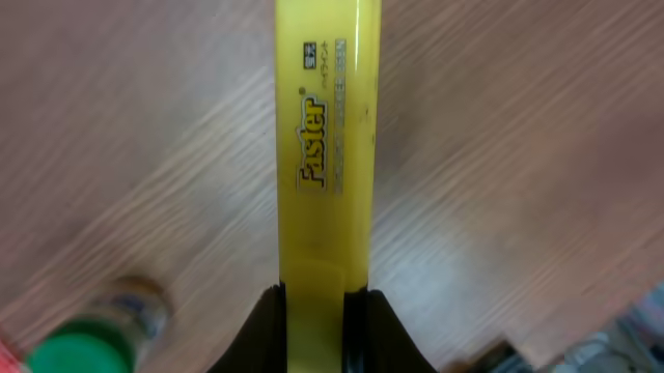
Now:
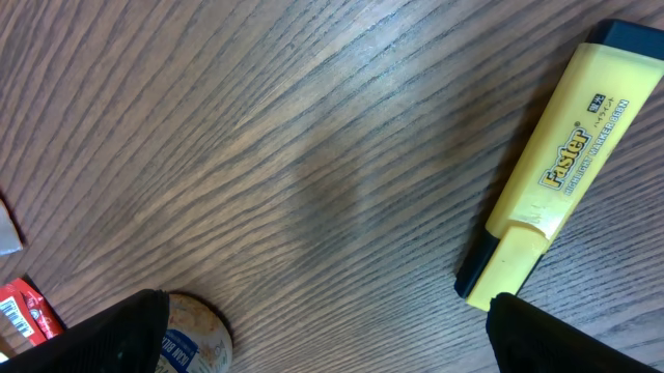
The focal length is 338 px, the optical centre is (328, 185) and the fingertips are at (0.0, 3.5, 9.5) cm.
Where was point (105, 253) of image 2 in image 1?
[51, 267]
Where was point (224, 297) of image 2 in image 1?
[156, 274]
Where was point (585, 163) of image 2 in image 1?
[338, 142]
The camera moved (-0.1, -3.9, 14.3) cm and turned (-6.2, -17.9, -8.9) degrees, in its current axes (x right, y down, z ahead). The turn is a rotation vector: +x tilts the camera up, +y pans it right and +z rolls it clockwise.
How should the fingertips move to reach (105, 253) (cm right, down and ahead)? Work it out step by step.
In image 1: (51, 267)
Lens distortion: small
Without the rotation = (51, 267) rotated by (6.2, 17.9, 8.9) degrees = (193, 190)
Parallax in x = 193 - 105 = 88 px
Pixels from centre = 193 - 328 = -135 px
Depth = (focal length × move right - pixels from centre × move ahead) / parallax = (338 × (-0.1) - (-135) × 14.3) / 88 = (-33.8 - (-1930.5)) / 88 = 1896.7 / 88 = 21.6 cm
Right of the camera ≈ -14.5 cm
Down from the camera ≈ 4.4 cm
From the fingertips = (right, down, depth) - fingertips = (-14.5, 4.4, 21.6) - (0.0, 3.5, 9.5) = (-14.5, 0.9, 12.1) cm
Would the fingertips close on that exact spot? no
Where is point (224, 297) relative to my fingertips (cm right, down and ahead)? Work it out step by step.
In image 1: (156, 274)
Lens distortion: small
Without the rotation = (156, 274) rotated by (6.2, 17.9, 8.9) degrees = (268, 212)
Parallax in y = 212 - 297 = -85 px
Pixels from centre = 212 - 185 = 27 px
Depth = (focal length × move down - pixels from centre × move ahead) / parallax = (338 × (-3.9) - 27 × 14.3) / (-85) = (-1318.2 - 386.1) / (-85) = -1704.3 / (-85) = 20.1 cm
Right of the camera = (x - centre x) × depth / focal length = (224 - 328) × 20.1 / 338 = -6.2 cm
Down from the camera = (y - centre y) × depth / focal length = (297 - 185) × 20.1 / 338 = 6.7 cm
From the fingertips = (right, down, depth) - fingertips = (-6.2, 6.7, 20.1) - (0.0, 3.5, 9.5) = (-6.2, 3.2, 10.6) cm
Would the fingertips close on that exact spot? no
